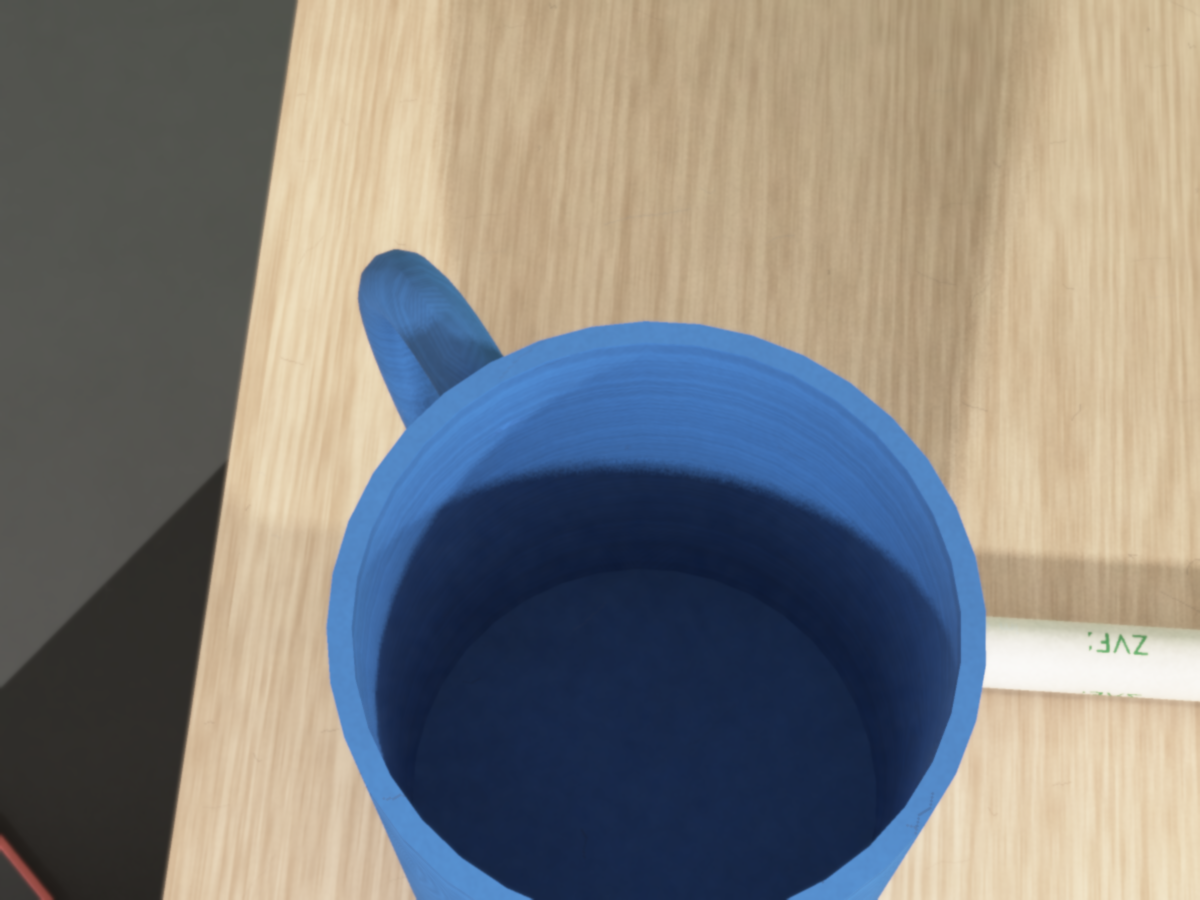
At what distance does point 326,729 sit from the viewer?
0.346 meters

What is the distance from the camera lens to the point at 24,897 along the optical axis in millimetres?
581

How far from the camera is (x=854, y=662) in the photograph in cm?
33.1

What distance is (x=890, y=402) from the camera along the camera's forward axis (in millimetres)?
367

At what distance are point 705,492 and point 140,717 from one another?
33.3 centimetres

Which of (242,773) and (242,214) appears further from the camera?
(242,214)

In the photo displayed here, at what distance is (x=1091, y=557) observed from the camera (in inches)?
14.02

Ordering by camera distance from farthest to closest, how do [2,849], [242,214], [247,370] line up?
[242,214]
[2,849]
[247,370]

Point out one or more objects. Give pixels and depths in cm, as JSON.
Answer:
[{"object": "mug", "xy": [644, 614], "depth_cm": 34.8}]

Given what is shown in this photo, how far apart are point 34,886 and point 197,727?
263 millimetres

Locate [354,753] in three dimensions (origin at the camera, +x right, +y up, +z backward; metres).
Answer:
(-0.029, -0.035, -0.251)

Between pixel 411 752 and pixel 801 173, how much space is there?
12.6cm

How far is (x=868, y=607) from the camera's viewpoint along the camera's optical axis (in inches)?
12.18

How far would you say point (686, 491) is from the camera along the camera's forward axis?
0.317 metres

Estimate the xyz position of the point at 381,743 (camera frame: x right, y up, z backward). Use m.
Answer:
(-0.029, -0.039, -0.284)

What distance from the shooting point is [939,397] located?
367 mm

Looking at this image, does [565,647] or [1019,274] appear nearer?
[565,647]

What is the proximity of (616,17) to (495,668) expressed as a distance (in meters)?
0.126
